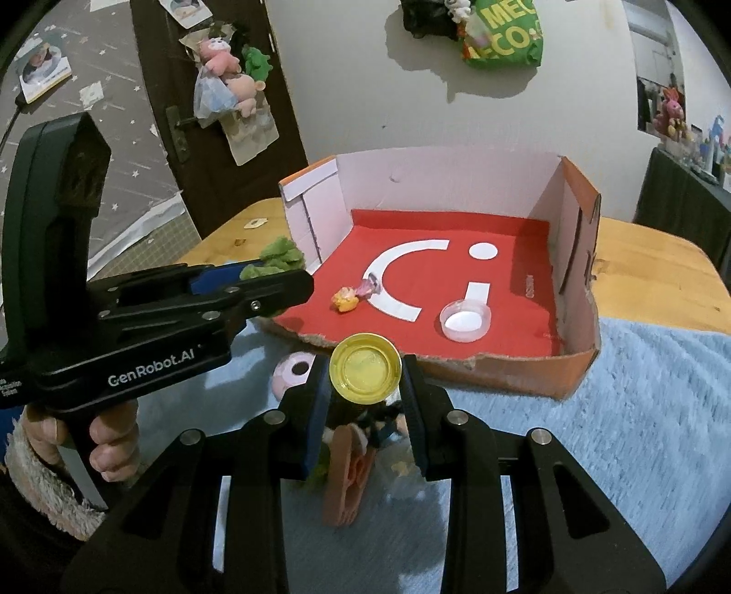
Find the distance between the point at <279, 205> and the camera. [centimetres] 57.8 cm.
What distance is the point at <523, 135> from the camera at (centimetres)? 92.0 cm.
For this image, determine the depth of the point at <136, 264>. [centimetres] 79.0 cm.
